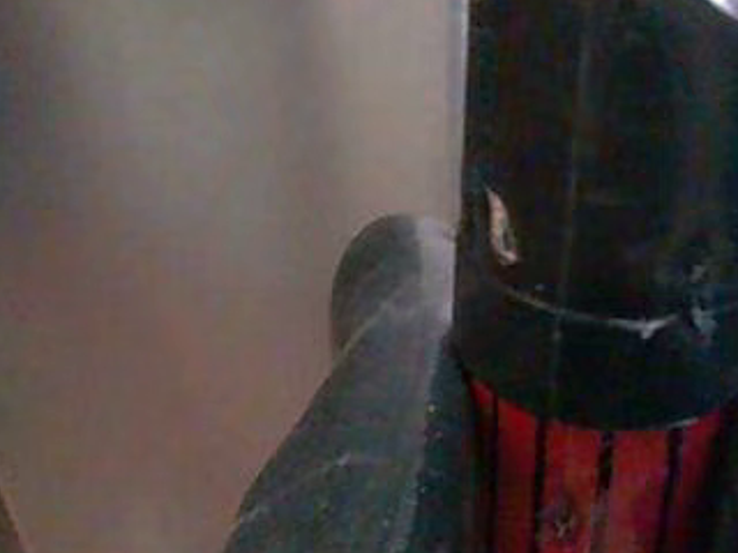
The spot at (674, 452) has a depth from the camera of 6.6 centimetres.
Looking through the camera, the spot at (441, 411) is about 6.8 centimetres away.
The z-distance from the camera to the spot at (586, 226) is 5.9 centimetres.
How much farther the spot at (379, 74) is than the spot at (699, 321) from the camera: 81.8 centimetres.
